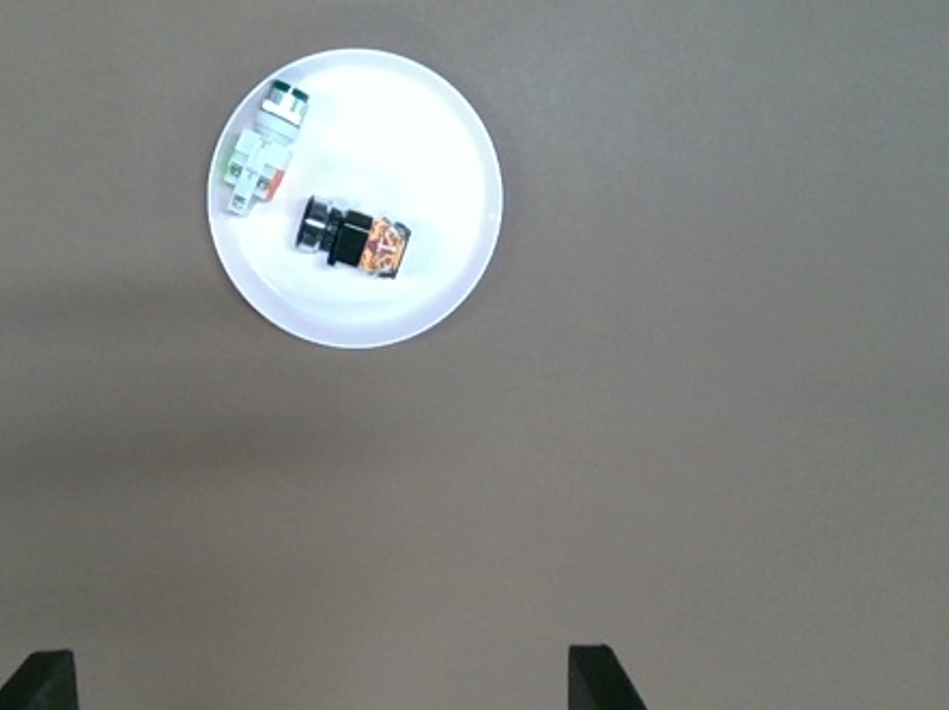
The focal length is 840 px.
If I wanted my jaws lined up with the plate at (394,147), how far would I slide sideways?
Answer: Right by 2.6cm.
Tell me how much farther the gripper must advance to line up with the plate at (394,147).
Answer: Roughly 38.4cm.
